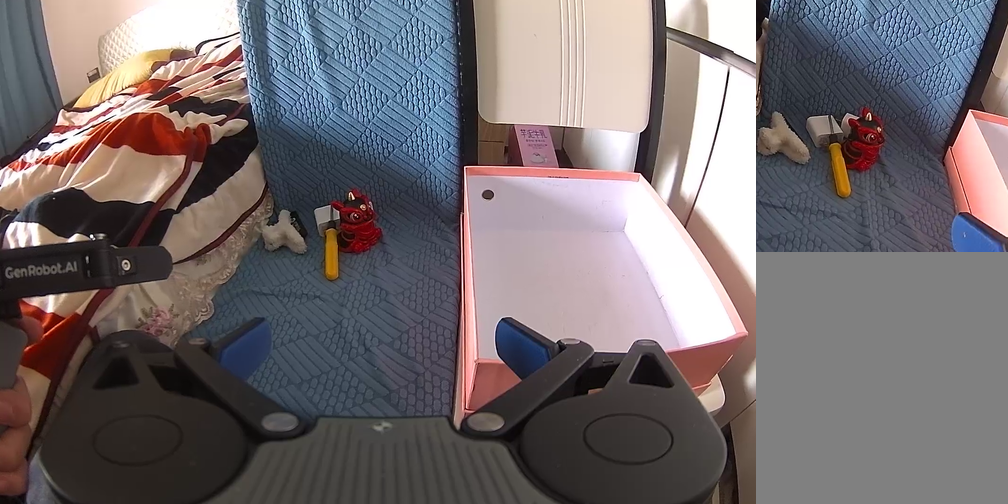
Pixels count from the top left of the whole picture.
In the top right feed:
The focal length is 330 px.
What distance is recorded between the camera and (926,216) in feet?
1.72

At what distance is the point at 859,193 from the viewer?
20.60 inches

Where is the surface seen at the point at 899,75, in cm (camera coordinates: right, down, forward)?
(3.1, -9.0, 58.9)

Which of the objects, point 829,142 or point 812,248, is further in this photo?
point 829,142

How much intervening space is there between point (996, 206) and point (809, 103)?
37.2 centimetres

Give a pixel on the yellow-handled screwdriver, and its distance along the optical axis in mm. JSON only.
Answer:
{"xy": [839, 169], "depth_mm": 529}

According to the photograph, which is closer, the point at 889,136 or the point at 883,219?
the point at 883,219

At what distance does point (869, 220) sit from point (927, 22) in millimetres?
329

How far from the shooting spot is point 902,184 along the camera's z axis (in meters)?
0.56

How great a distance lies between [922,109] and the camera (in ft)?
2.04

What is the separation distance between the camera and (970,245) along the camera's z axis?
0.12 m

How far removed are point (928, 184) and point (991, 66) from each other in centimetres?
23.4

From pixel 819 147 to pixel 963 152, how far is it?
0.833 ft

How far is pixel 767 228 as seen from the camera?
42.1cm

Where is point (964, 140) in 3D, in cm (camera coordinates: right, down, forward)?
(14.6, 2.5, 58.5)

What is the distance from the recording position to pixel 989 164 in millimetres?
486

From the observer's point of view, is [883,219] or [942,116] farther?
[942,116]

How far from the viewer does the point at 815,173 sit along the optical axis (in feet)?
1.75
